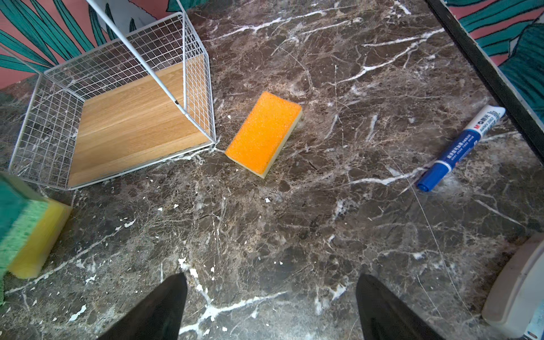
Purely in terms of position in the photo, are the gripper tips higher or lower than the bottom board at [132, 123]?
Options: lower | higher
lower

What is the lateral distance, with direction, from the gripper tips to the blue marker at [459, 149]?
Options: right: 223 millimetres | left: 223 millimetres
right: 223 millimetres

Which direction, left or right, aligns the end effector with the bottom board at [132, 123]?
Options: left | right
left

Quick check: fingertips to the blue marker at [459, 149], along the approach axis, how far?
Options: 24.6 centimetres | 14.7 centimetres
14.7 centimetres

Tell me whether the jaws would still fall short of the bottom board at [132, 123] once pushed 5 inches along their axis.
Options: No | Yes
Yes

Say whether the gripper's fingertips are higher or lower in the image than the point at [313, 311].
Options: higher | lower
higher

